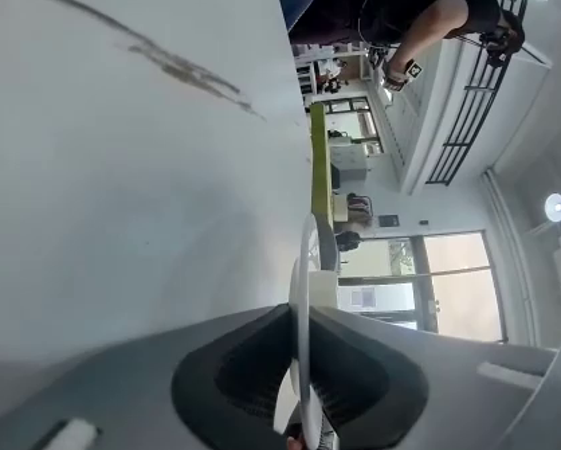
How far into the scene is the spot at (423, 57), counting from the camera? around 214.6 centimetres
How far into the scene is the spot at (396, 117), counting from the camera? around 418.7 centimetres
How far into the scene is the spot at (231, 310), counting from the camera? around 10.3 centimetres
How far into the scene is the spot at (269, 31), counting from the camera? around 15.3 centimetres
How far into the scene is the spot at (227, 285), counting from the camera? around 10.0 centimetres
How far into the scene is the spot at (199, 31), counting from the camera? around 6.7 centimetres
